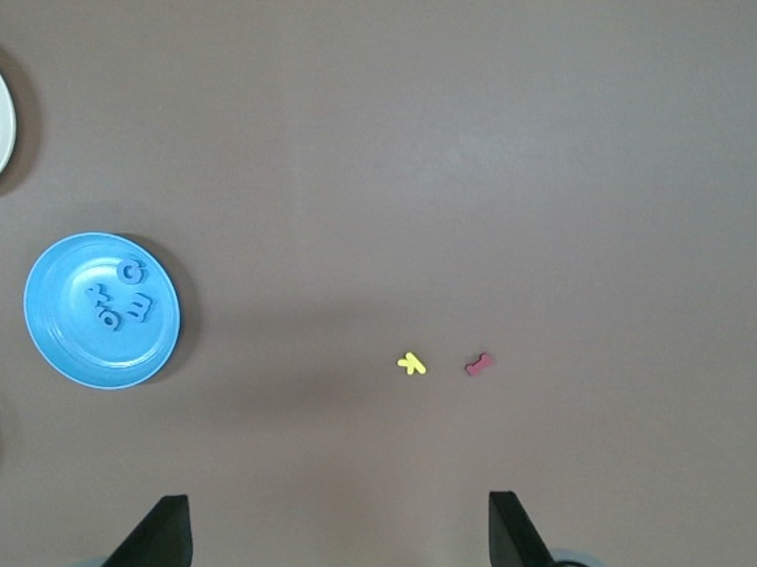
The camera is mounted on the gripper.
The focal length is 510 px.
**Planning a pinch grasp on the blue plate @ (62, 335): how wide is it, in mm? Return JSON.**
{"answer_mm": 198}

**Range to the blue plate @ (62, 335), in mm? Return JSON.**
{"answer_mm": 646}

